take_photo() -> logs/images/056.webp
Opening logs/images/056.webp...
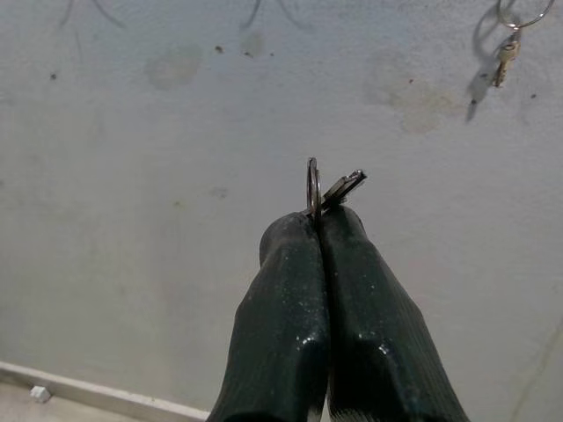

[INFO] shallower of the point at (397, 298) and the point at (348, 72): the point at (397, 298)
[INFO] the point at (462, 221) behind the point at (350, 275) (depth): 36 centimeters
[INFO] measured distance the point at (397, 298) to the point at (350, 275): 1 centimeter
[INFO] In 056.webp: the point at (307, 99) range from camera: 41 centimeters
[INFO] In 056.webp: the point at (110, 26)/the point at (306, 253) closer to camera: the point at (306, 253)
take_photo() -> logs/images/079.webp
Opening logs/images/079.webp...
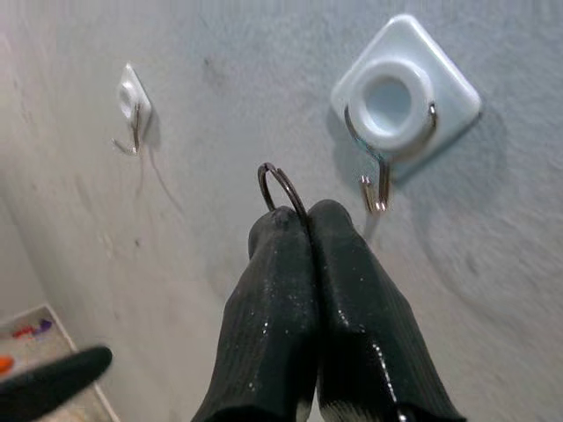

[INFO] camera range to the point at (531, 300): 12 centimeters
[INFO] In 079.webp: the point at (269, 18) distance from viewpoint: 16 centimeters
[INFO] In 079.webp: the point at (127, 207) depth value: 37 centimeters
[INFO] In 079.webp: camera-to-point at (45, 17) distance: 38 centimeters
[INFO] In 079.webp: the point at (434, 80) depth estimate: 11 centimeters
